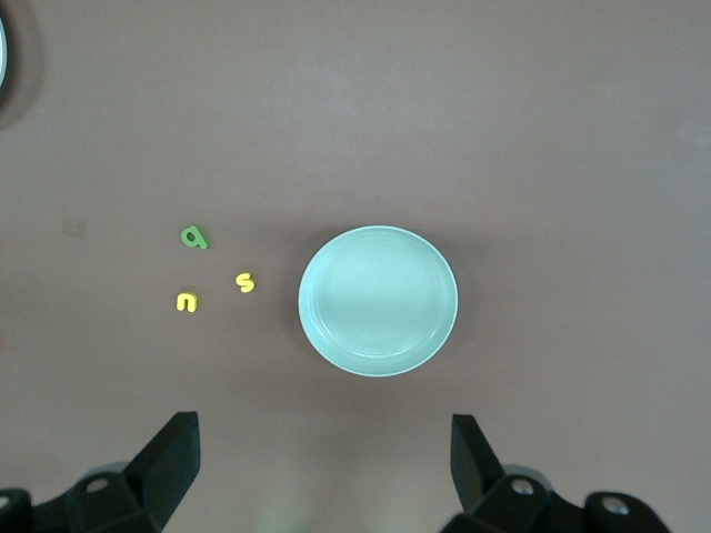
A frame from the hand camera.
Input: Need the camera-distance difference: the green plate located at x=379, y=301 minus pixel x=387, y=18.
A. 218 millimetres B. 77 millimetres C. 130 millimetres D. 46 millimetres
Output: B.
Input: Find the depth of pixel x=581, y=234.
A. 192 millimetres B. 901 millimetres C. 538 millimetres D. 321 millimetres
Output: C.
Input: So how far away from us is pixel x=627, y=33 in this picture?
A. 1043 millimetres B. 482 millimetres
Output: B.
Input: So is pixel x=516, y=131 further from the camera than 880 millimetres, would you say?
A. No B. Yes
Output: A.
Input: need distance pixel x=387, y=18 to the green plate located at x=379, y=301
A. 334 millimetres B. 892 millimetres C. 205 millimetres D. 546 millimetres
Output: A.
Input: Please tell me the depth of pixel x=507, y=261 as seen from the camera.
A. 547 millimetres B. 356 millimetres
Output: A.
Input: Say the depth of pixel x=623, y=60.
A. 1020 millimetres B. 234 millimetres C. 2126 millimetres D. 489 millimetres
Output: D.
Input: What's the z-distance of pixel x=126, y=359 from the camera?
A. 585 millimetres B. 284 millimetres
Output: A.
